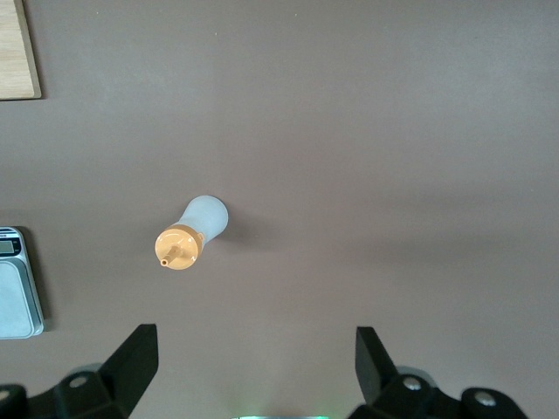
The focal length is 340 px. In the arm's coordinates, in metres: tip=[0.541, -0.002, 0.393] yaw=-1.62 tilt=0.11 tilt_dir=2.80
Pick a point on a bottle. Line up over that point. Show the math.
Bottle: pixel (194, 232)
Going straight down, the gripper lands at: (280, 194)
Error right in the picture: about -0.100 m
Error up in the picture: about -0.021 m
Picture right, in the arm's axes = (cos(yaw), sin(yaw)) = (cos(-1.62), sin(-1.62)) = (-0.049, -0.999)
Picture up, in the arm's axes = (-sin(yaw), cos(yaw)) = (0.999, -0.049)
Move = error right * picture right + error up * picture up = -0.100 * (-0.049, -0.999) + (-0.021) * (0.999, -0.049) = (-0.016, 0.101) m
New position = tip + move = (0.541, -0.002) + (-0.016, 0.101) = (0.525, 0.099) m
Length of the move = sqrt((-0.016)^2 + 0.101^2) = 0.102 m
Already lined up (within 0.02 m)? 0.102 >= 0.02, so no
